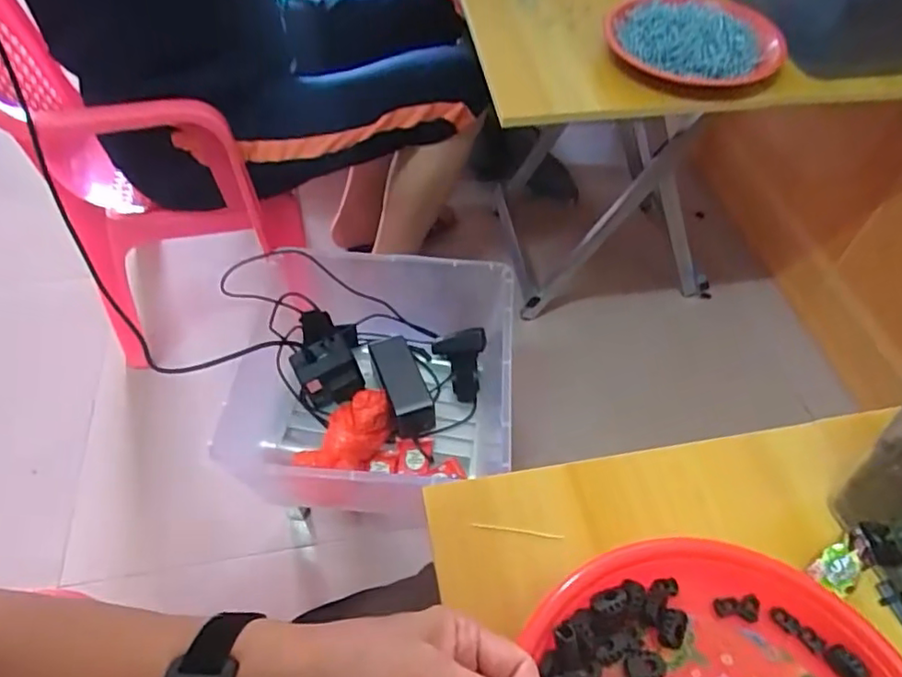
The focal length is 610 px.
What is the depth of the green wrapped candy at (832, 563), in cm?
37.9
